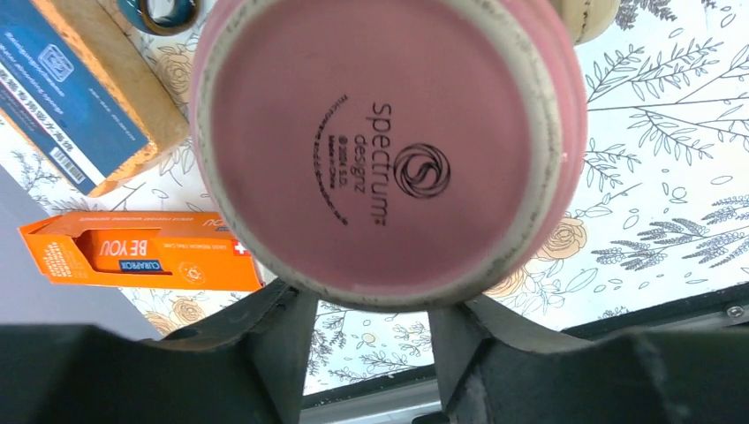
In this image, the orange box near (141, 252) sits on the gripper's left.
The fingertips would come level with the orange box near (141, 252) after a forward move of 0.047 meters.
To be in line with the pink mug near (389, 150), the fingertips should slide 0.005 meters right.
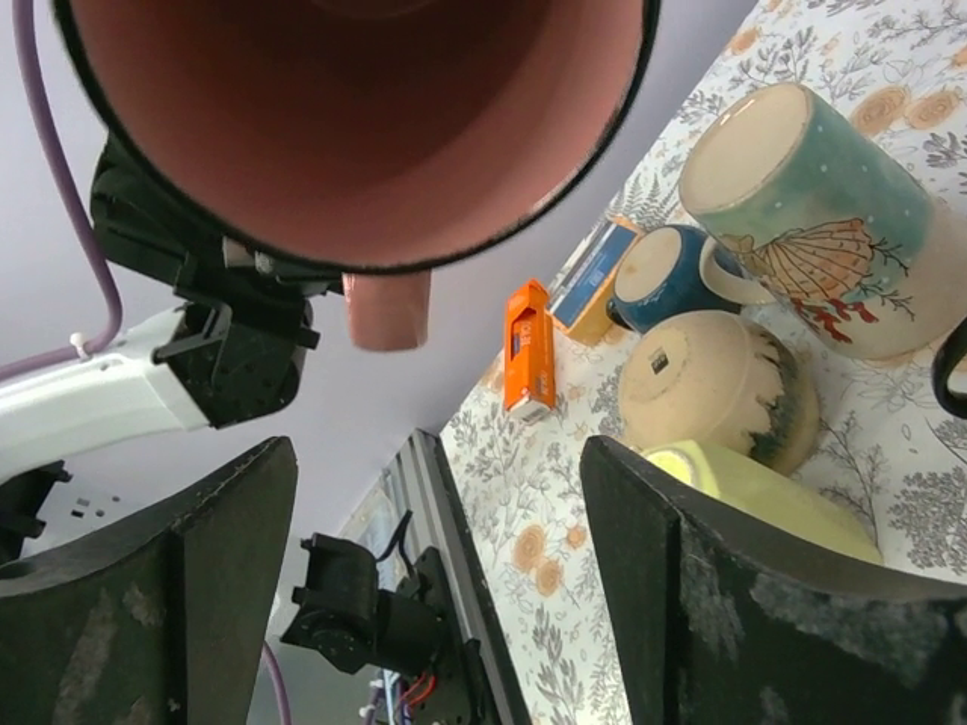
In this image, the seashell mug near (822, 243) sits on the gripper's right.
The fingertips would come level with the seashell mug near (822, 243) after a forward move of 0.161 meters.
To be in line with the blue cup near (664, 274), the fingertips should slide 0.154 meters right.
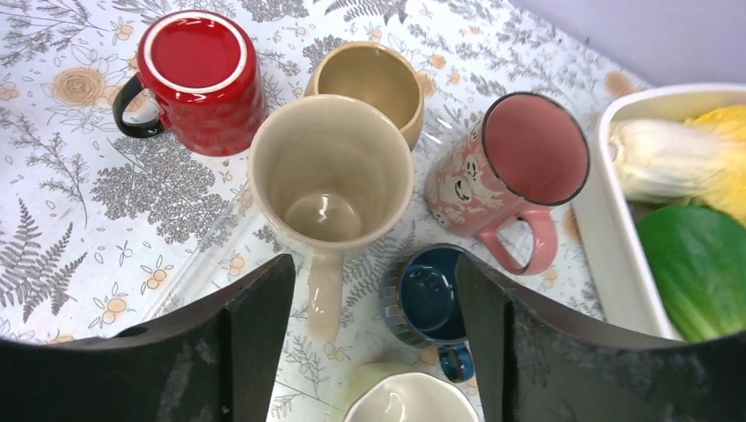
In this image, the upright cream mug near (330, 172) sits on the gripper's left.
The fingertips would come level with the upright cream mug near (330, 172) after a forward move of 0.136 meters.
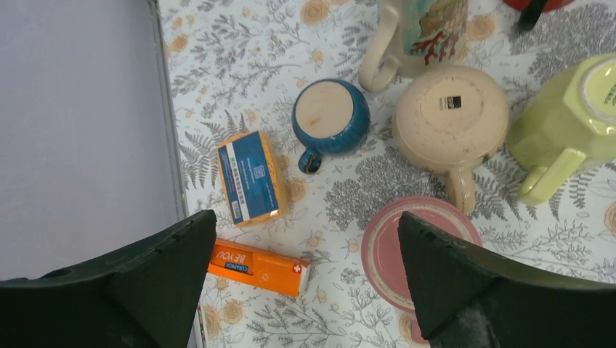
In this image, the small blue mug near (330, 116) sits on the gripper's right.
The fingertips would come level with the beige mug near (450, 109) after a forward move of 0.127 meters.
